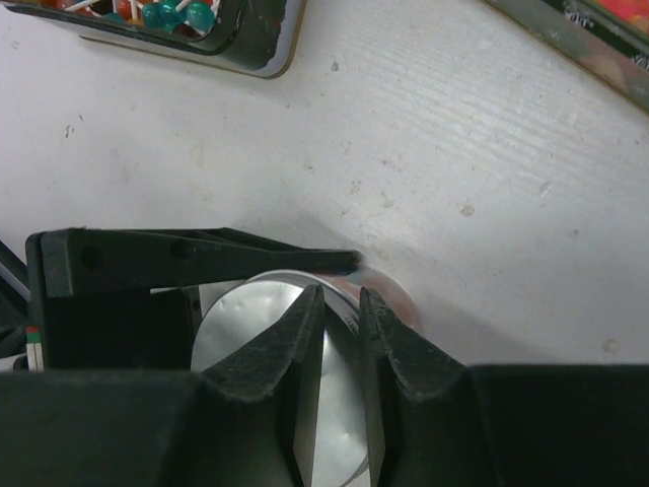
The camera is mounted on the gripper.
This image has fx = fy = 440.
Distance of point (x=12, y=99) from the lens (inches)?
13.0
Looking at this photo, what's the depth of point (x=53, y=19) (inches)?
9.3
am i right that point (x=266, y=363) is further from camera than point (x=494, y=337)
no
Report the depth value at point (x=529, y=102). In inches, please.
6.9
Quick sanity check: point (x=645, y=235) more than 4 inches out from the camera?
yes
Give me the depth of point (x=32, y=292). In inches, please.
5.8
